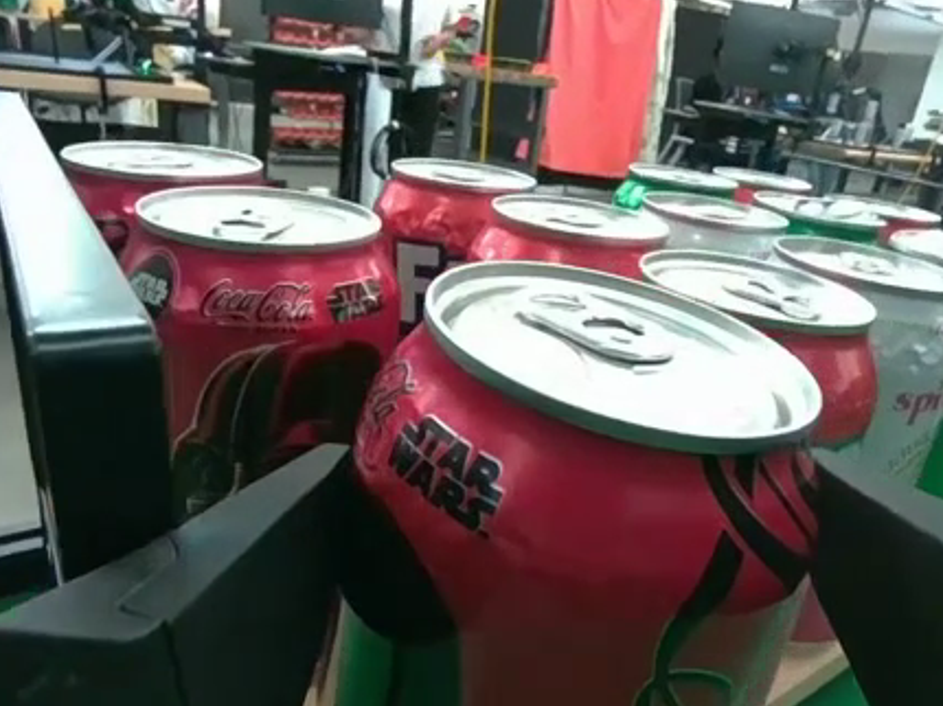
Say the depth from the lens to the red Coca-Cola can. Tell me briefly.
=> 2.9 in or so.
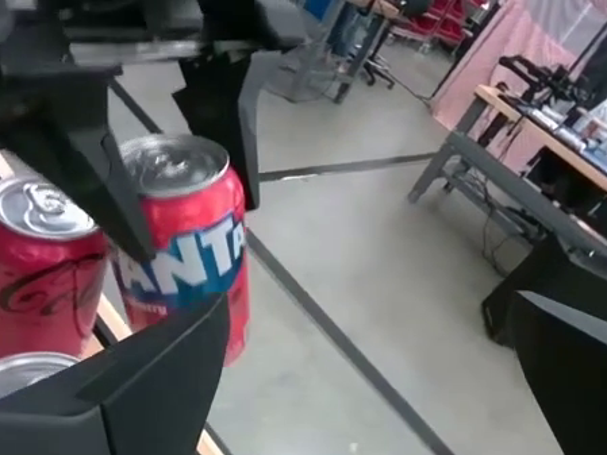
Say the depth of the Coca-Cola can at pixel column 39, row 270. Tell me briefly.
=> 8.6 in or so.
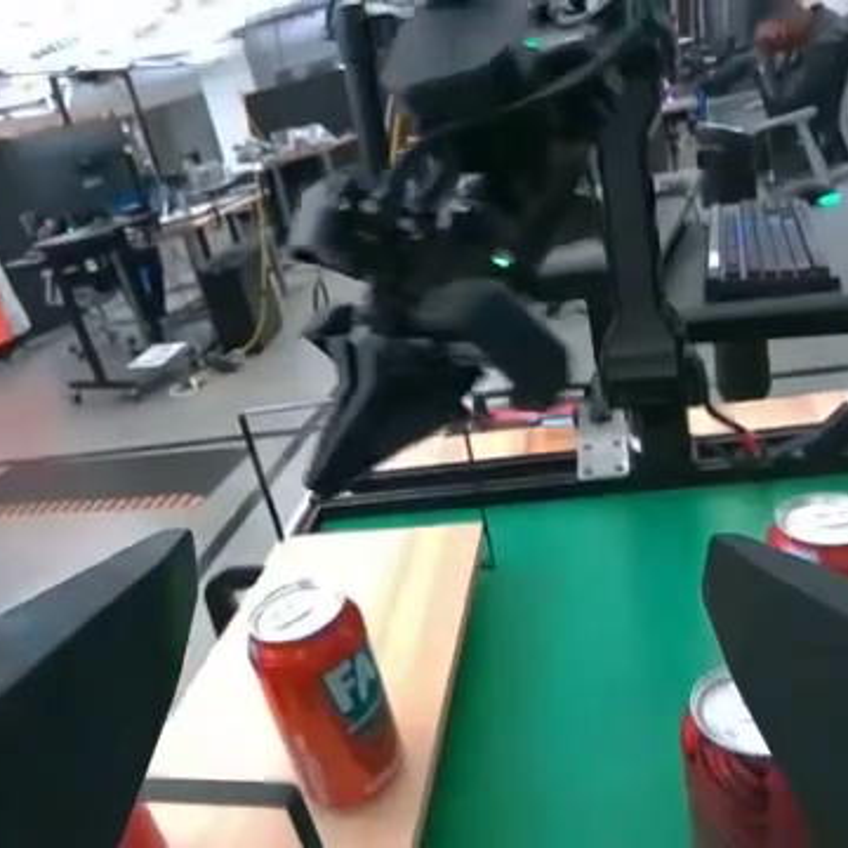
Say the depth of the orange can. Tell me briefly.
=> 15.8 in or so.
